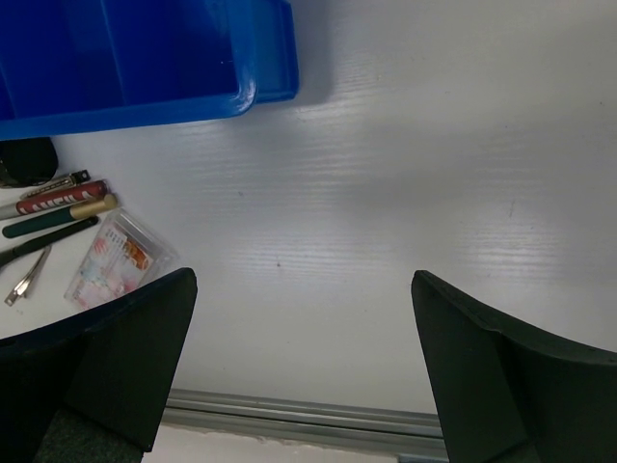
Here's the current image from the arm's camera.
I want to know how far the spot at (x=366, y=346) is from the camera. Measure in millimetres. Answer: 302 mm
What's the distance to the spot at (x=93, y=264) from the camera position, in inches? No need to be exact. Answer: 13 in
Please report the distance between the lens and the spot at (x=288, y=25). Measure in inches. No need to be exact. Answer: 9 in
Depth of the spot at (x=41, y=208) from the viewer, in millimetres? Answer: 324 mm
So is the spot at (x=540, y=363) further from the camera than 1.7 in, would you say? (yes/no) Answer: Yes
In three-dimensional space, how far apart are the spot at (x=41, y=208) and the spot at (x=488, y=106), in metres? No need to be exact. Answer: 0.36 m
